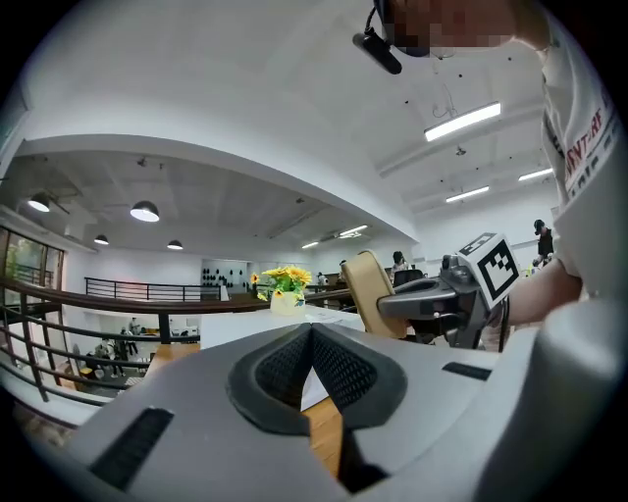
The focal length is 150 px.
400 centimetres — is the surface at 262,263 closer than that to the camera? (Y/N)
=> N
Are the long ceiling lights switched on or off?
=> On
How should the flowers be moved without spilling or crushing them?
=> Hold the pot, keep it upright
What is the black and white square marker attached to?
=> The other hand-held gripper
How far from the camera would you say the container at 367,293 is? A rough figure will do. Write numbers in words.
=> twenty centimetres
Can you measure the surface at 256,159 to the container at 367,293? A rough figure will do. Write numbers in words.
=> one hundred thirty-three centimetres
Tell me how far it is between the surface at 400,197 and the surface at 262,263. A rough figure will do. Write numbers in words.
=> five hundred forty centimetres
